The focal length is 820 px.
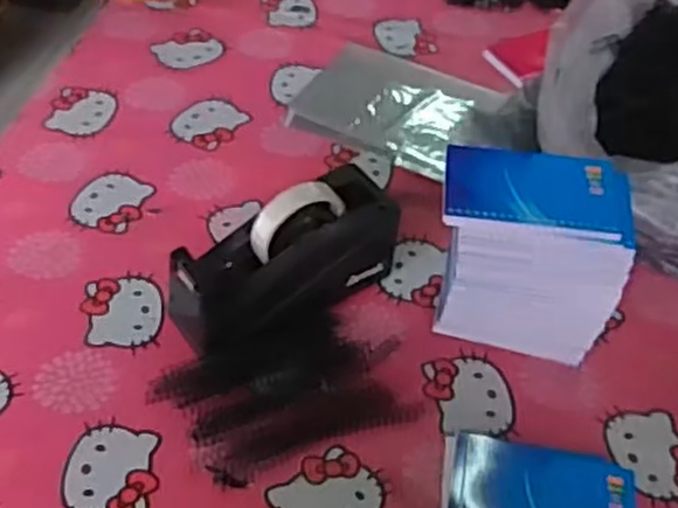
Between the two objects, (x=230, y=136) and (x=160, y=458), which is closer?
(x=160, y=458)

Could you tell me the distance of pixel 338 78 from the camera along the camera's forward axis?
0.998 metres

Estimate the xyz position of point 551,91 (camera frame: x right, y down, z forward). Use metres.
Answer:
(0.214, -0.163, 0.837)

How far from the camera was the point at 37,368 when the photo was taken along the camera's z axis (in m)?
0.704

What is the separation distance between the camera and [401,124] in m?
0.940

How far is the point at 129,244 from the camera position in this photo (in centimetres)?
80.5

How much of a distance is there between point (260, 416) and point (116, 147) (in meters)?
0.383

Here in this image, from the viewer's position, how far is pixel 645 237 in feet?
2.576

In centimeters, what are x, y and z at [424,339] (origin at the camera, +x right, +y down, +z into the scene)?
(7.8, 7.8, 74.4)

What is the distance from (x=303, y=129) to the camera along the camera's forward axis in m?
0.937

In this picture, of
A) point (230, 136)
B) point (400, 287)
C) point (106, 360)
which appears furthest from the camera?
point (230, 136)

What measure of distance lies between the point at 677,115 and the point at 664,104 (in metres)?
0.016

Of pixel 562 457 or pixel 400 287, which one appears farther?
pixel 400 287

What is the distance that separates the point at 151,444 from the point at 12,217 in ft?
0.996

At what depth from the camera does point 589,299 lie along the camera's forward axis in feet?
2.148

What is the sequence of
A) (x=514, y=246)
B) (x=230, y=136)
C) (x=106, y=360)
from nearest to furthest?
(x=514, y=246) < (x=106, y=360) < (x=230, y=136)

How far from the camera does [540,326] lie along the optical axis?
68.7 centimetres

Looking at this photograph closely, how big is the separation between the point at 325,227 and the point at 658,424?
0.330m

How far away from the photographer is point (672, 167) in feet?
2.396

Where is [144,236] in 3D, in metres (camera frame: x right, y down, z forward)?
(-0.193, -0.017, 0.814)

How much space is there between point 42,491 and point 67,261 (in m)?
0.238

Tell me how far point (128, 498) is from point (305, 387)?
0.551ft

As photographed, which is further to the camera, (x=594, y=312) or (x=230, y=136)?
(x=230, y=136)
